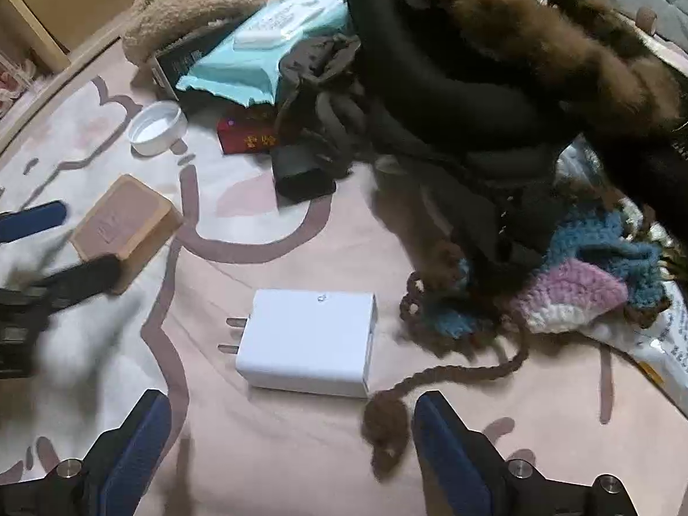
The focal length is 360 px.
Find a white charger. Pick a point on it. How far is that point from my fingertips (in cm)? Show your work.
Where the fingertips would meet: at (296, 399), depth ≈ 12.9 cm
White charger: at (304, 341), depth ≈ 12.3 cm
Forward = object depth - fingertip depth = 12.3 - 12.9 = -0.6 cm
Right of the fingertips ≈ 0.3 cm
Down from the fingertips ≈ -2.2 cm
Total distance = sqrt(forward^2 + right^2 + down^2) = sqrt((-0.6)^2 + 0.3^2 + (-2.2)^2) = 2.3 cm
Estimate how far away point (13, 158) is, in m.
0.326
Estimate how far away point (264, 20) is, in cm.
19.9
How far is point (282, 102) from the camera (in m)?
0.178
